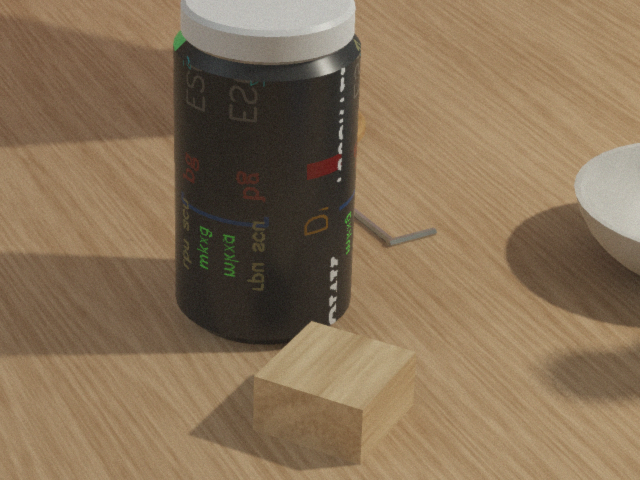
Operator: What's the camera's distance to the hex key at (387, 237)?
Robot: The camera is 35.5 in from the hex key at (387, 237).
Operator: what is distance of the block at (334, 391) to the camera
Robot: Approximately 29.1 in.
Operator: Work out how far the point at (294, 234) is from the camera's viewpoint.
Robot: Maybe 31.0 in.
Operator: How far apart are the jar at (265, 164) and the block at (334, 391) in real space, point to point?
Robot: Close to 3.9 in.
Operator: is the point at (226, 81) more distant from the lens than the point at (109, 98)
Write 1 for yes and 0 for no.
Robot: 0
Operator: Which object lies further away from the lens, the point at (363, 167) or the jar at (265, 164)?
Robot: The point at (363, 167) lies farther out.
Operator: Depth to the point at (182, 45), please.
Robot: About 30.5 in.
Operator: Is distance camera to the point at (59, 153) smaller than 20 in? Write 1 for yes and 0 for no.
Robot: 0
